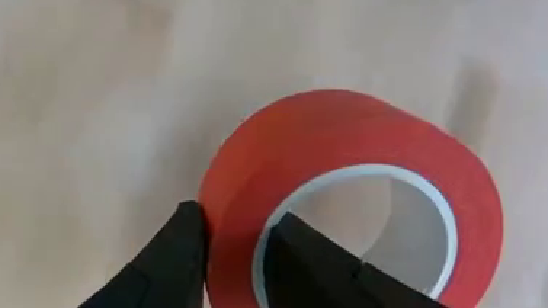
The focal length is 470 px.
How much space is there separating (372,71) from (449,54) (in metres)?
0.03

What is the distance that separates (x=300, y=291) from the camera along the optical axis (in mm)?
83

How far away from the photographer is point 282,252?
0.09 m

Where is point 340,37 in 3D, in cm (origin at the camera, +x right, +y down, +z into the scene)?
(2.0, -3.5, 14.9)

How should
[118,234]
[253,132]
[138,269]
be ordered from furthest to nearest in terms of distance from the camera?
[118,234] → [253,132] → [138,269]

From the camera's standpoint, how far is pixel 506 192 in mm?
156

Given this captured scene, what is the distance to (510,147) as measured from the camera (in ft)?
0.52

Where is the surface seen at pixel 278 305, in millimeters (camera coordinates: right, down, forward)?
(1, 30, 94)

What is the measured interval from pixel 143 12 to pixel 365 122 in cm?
8.0

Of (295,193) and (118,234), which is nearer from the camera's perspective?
(295,193)

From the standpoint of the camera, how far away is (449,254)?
103 millimetres

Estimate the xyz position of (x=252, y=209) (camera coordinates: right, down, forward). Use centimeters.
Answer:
(-0.4, 1.1, 9.0)

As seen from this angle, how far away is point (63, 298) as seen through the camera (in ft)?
0.42

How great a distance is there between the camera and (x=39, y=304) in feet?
0.41

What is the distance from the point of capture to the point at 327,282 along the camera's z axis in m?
0.07

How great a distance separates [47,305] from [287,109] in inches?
3.48

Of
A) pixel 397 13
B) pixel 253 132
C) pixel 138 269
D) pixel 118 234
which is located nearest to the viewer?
pixel 138 269

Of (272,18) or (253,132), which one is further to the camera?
(272,18)

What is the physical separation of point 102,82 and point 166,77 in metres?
0.02

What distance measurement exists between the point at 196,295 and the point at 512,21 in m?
0.14

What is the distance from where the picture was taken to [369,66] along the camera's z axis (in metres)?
0.15

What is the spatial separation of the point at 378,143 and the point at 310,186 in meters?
0.01
